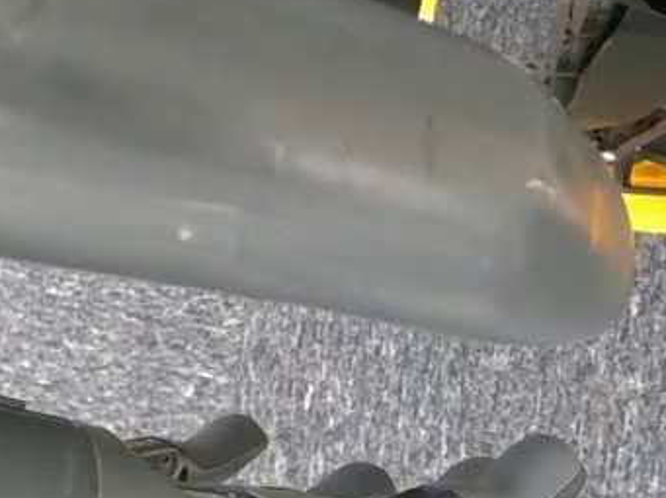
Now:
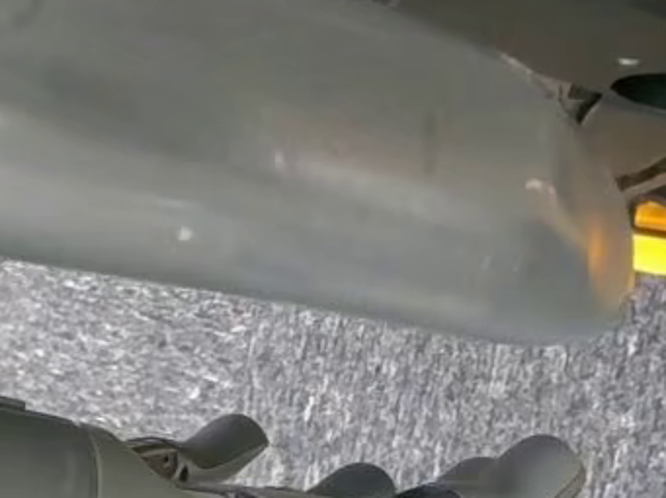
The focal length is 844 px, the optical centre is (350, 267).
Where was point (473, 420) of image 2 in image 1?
[478, 395]
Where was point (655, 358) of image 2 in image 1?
[659, 317]
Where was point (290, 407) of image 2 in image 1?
[289, 397]
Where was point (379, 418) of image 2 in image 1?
[382, 401]
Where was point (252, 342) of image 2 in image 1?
[246, 335]
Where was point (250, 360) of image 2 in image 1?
[245, 353]
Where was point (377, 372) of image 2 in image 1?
[377, 354]
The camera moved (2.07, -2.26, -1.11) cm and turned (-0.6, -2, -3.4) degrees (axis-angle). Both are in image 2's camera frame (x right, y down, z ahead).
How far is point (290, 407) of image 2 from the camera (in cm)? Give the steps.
Match in image 1: (289, 397)
Lens distortion: small
With the camera's turn undone = (289, 397) rotated by (0.6, 2, 3.4) degrees = (311, 385)
Parallax in y = 385 - 407 = -22 px
Pixels from centre = 385 - 267 = 118 px
Depth = (focal length * move down - pixels from centre * move ahead) / parallax = (844 * (-2.26) - 118 * (-1.11)) / (-22) = (-1907.44 - (-130.98)) / (-22) = -1776.46 / (-22) = 80.7 cm
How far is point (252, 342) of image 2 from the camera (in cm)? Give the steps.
Match in image 1: (246, 335)
Lens distortion: small
With the camera's turn undone = (246, 335) rotated by (0.6, 2, 3.4) degrees = (272, 320)
Parallax in y = 320 - 342 = -22 px
Pixels from centre = 320 - 267 = 53 px
Depth = (focal length * move down - pixels from centre * move ahead) / parallax = (844 * (-2.26) - 53 * (-1.11)) / (-22) = (-1907.44 - (-58.83)) / (-22) = -1848.61 / (-22) = 84.0 cm
